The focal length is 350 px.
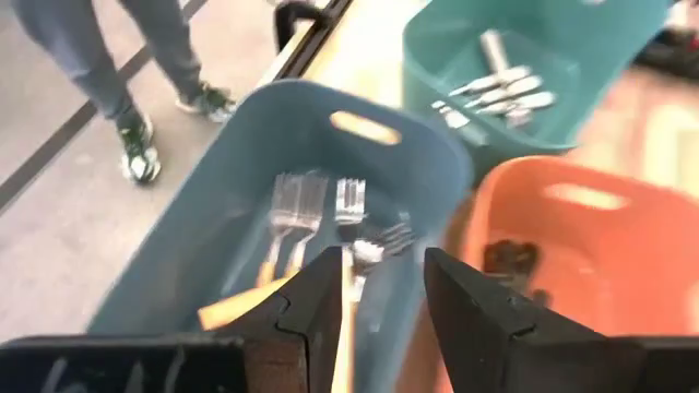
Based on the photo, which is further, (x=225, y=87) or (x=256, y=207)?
(x=225, y=87)

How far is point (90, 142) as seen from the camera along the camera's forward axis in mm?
1335

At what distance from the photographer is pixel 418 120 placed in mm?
273

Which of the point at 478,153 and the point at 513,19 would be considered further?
the point at 513,19

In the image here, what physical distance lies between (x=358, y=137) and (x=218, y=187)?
12.5 centimetres

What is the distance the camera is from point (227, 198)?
296mm

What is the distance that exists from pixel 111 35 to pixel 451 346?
2.03 metres

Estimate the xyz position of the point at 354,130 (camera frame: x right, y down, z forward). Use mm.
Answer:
(2, -61, 311)

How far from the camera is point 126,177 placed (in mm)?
1276

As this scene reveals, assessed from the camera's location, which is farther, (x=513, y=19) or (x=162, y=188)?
(x=162, y=188)

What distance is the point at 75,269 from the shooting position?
113.7 cm

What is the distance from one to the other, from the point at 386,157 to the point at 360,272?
4.34 inches

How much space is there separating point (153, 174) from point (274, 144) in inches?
44.86

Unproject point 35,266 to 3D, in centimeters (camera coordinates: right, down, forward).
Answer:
(-103.1, 21.8, 113.7)

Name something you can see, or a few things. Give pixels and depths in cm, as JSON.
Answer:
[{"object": "green bin", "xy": [437, 66], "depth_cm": 42.9}]

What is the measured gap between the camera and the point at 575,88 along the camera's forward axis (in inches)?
17.38

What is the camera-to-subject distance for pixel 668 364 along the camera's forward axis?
36mm

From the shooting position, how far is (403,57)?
12.10 inches
